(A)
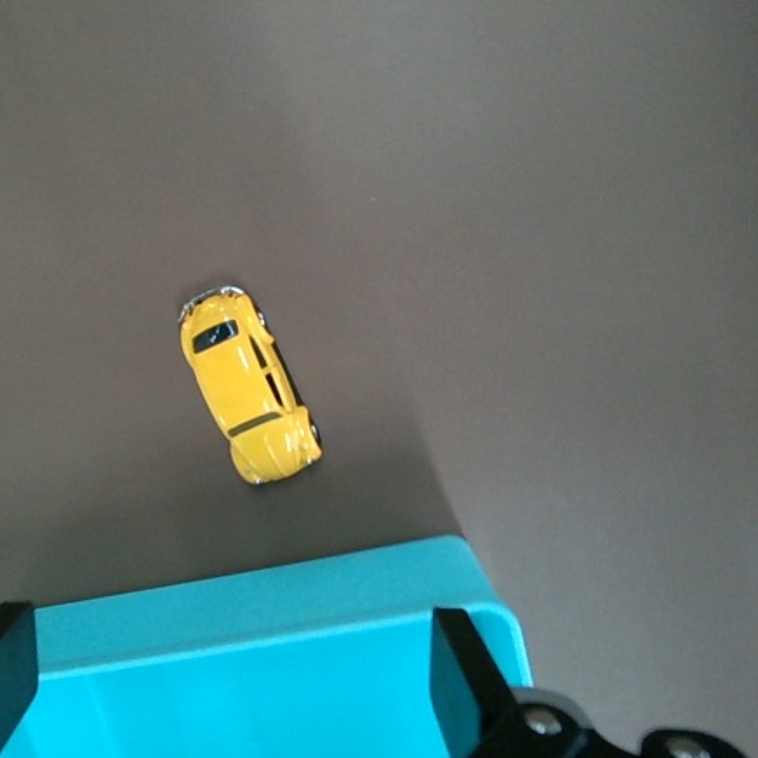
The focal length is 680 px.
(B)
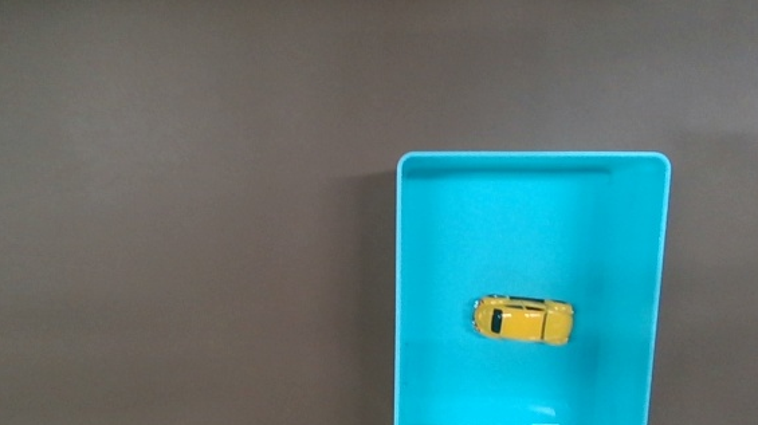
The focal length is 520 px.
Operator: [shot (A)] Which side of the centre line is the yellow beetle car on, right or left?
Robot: Left
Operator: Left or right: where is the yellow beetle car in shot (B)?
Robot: Right
